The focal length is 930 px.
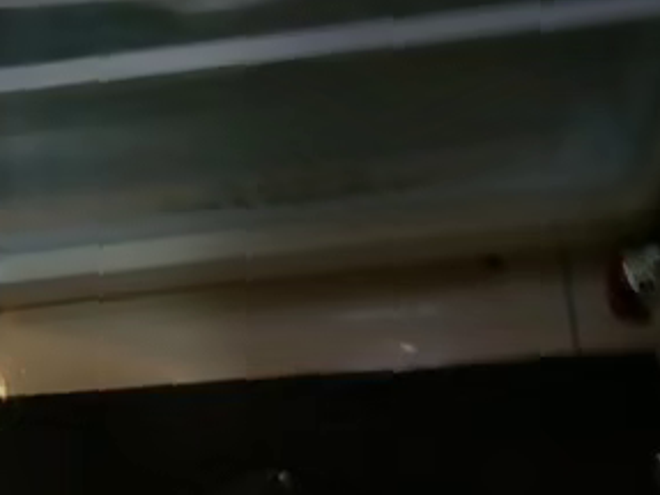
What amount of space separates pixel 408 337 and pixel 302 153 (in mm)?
185

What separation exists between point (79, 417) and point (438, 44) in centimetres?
38.8

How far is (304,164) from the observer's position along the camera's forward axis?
0.513 metres

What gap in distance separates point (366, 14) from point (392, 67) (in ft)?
0.084

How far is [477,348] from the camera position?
2.029ft

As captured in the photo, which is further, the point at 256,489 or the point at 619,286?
the point at 619,286

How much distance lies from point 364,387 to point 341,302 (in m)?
0.061

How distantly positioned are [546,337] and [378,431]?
130 mm

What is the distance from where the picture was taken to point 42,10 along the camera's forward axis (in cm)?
40.5

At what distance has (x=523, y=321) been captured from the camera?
2.034 feet

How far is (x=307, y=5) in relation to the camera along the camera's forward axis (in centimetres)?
39.4

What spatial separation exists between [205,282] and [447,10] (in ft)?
1.004

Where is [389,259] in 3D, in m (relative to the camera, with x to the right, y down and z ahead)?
(0.039, 0.009, 0.610)

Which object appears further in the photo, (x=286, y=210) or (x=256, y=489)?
(x=286, y=210)

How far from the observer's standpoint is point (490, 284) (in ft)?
2.067

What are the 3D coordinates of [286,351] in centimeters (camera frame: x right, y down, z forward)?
(-3.1, 7.3, 63.4)

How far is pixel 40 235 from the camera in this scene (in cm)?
58.7

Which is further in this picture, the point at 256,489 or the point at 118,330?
the point at 118,330

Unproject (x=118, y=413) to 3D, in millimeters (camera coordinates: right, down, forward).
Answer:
(-146, 115, 636)

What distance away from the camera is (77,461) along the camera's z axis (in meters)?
0.629

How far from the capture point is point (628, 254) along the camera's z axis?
0.600 meters
